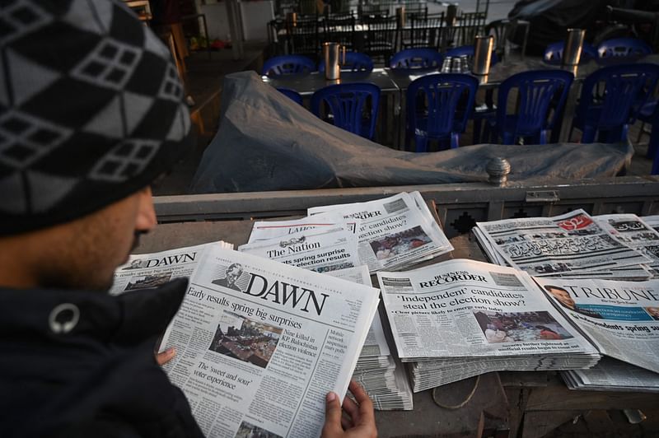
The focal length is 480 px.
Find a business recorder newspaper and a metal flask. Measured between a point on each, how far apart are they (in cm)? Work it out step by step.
Business recorder newspaper: pixel (473, 314), depth ~ 81.2 cm
Metal flask: pixel (482, 54), depth ~ 265.1 cm
Gap across the image ~ 123.1 cm
Depth gap = 265.1 - 81.2 = 183.9 cm
Distance = sqrt(gap across the image**2 + depth gap**2) = sqrt(123.1**2 + 183.9**2) = 221.3 cm
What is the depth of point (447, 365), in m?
0.731
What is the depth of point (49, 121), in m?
0.415
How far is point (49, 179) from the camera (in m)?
0.423
